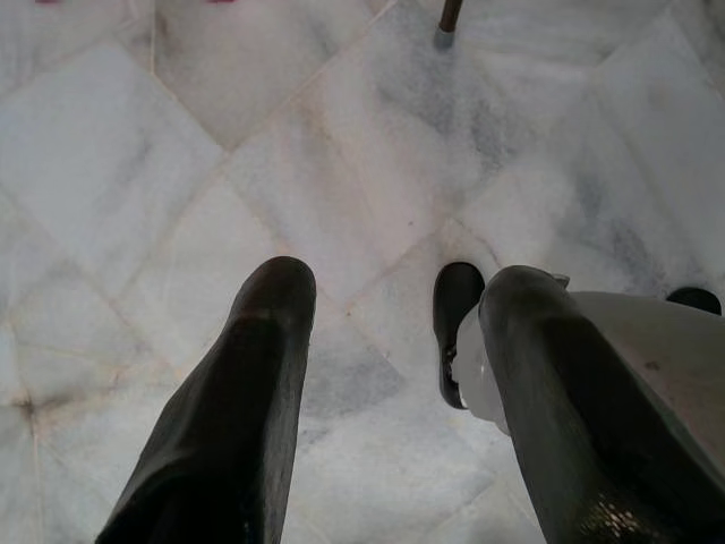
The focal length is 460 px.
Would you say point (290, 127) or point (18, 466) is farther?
point (18, 466)

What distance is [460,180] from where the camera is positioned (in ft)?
2.067

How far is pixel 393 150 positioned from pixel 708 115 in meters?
0.413

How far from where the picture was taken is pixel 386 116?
636mm

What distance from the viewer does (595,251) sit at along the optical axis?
61.8 centimetres

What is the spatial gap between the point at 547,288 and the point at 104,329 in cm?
74.9

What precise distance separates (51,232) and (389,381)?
0.559 metres

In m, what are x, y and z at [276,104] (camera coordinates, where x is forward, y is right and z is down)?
(0.650, -0.128, -0.236)

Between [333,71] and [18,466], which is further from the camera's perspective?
[18,466]

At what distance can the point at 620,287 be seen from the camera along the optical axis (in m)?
0.617

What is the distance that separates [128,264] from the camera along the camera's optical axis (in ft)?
2.247

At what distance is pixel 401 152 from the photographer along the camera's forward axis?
0.636 metres

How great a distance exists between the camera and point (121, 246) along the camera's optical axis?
68.5 centimetres

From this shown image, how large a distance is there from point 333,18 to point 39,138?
48.0 centimetres

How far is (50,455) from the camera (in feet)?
2.351

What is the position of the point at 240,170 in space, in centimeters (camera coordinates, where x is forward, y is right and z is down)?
(65.8, -18.1, -14.4)

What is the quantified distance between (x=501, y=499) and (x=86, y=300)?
67.6cm

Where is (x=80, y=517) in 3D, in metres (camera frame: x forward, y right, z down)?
(0.715, -0.449, 0.386)

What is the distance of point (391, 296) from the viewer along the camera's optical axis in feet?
2.115

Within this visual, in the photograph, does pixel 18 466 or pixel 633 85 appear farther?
pixel 18 466

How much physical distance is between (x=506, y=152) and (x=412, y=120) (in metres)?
0.135
